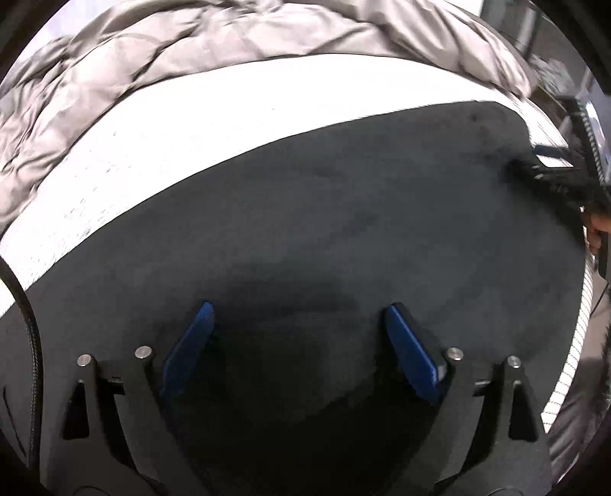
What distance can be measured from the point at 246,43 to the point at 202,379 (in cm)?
47.9

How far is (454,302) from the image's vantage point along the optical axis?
11.3 centimetres

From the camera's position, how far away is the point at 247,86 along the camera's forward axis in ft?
0.89

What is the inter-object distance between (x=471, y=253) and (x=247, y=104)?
0.27m

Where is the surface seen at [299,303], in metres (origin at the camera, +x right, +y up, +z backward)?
(0.001, -0.033, -0.118)

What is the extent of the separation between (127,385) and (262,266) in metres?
0.09

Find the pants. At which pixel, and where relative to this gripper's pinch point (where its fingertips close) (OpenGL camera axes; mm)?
(344, 229), offset (28, 40, -7)

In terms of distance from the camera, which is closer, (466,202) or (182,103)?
(466,202)

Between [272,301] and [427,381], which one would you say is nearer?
[427,381]

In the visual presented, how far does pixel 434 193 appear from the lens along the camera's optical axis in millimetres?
151

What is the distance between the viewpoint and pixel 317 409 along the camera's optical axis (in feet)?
0.30

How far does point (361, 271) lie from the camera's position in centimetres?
12.5

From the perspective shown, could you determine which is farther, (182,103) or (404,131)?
(182,103)

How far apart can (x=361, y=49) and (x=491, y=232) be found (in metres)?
0.47

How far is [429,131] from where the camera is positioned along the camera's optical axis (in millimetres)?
184

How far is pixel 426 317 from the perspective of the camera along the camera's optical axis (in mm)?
110

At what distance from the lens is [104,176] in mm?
190

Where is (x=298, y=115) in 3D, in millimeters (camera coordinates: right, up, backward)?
(0, 129, -224)

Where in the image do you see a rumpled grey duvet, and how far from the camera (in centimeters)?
(160, 57), 28.8 centimeters
